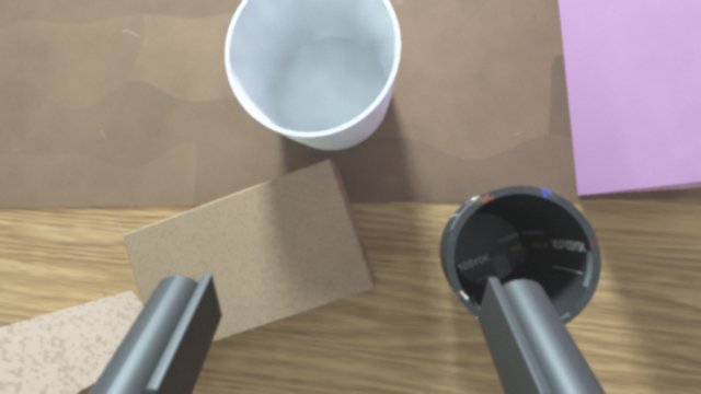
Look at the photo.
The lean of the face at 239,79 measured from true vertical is 3 deg.
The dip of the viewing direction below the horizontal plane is 83 deg.
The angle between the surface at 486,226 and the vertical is 90 deg.
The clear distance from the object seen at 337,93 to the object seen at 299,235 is 0.6 cm.
